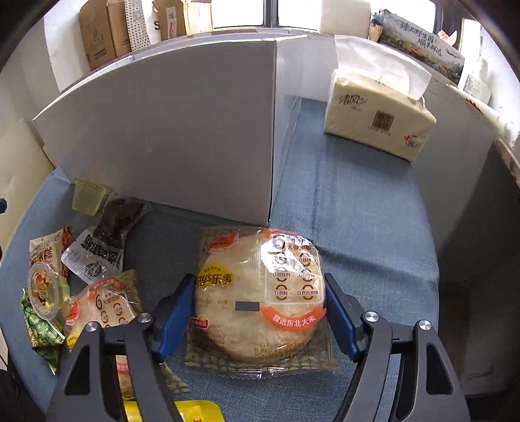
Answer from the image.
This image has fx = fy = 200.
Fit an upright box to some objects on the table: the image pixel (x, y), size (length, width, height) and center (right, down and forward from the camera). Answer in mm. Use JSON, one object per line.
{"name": "rice cake snack packet", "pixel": [260, 309], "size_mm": [89, 80, 23], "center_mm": [1, 50, 103]}

